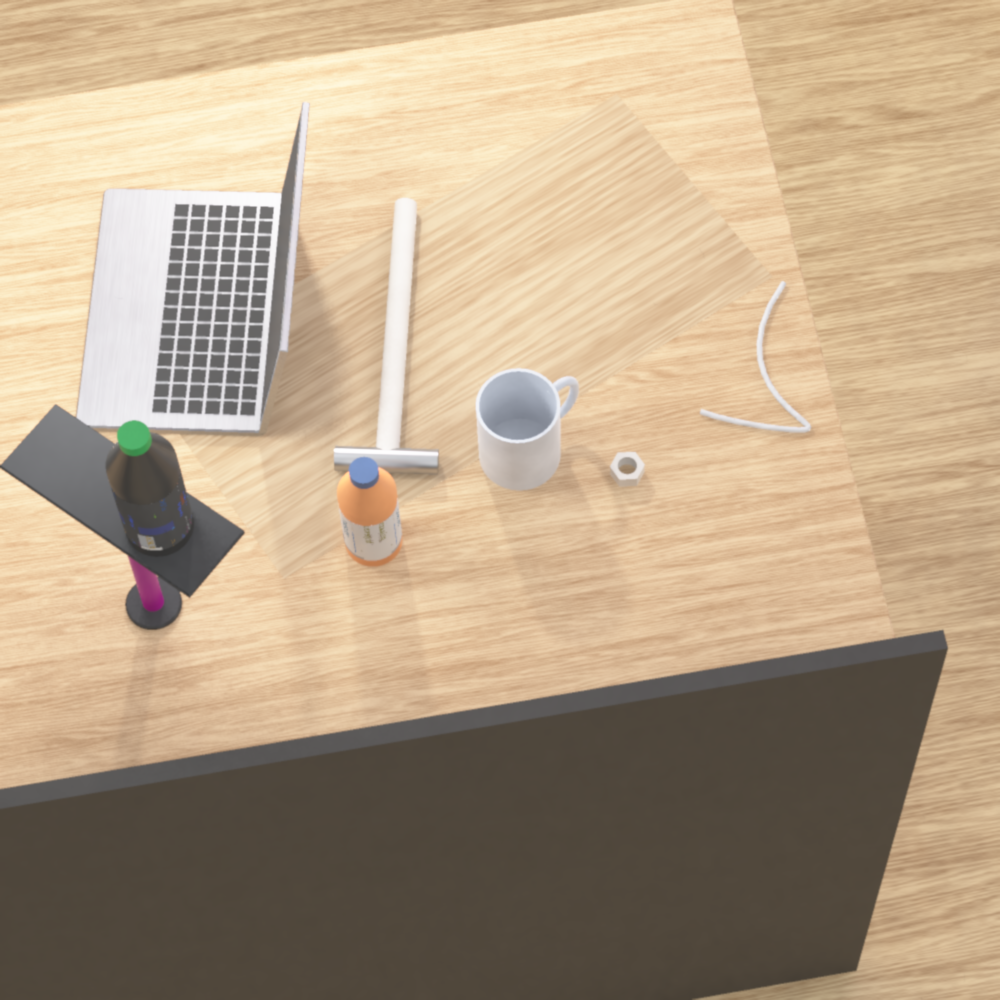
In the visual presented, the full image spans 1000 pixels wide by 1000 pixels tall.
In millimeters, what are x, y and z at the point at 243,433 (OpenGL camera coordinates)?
(-275, 71, -3156)

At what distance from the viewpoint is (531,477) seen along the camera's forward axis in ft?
10.183

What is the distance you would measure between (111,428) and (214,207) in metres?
0.292

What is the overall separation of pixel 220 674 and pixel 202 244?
0.513 meters

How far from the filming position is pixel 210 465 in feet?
10.330

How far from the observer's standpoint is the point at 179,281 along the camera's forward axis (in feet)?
10.617

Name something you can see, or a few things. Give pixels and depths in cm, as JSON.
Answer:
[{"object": "nut", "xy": [629, 460], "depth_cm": 313.0}]

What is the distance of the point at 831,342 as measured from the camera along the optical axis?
4158 mm

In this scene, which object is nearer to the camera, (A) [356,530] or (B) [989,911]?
(A) [356,530]

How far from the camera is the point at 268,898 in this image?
312.8 cm

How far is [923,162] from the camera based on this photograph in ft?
14.067

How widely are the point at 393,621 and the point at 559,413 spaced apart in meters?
0.277

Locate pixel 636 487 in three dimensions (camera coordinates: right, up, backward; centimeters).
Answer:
(14.5, 1.3, -312.6)

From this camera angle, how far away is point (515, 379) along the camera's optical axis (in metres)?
3.082

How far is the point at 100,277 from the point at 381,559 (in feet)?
1.541

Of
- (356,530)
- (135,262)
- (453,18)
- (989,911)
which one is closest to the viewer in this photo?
(356,530)

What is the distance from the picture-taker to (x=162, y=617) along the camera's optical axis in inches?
120.56

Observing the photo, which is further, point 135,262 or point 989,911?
point 989,911
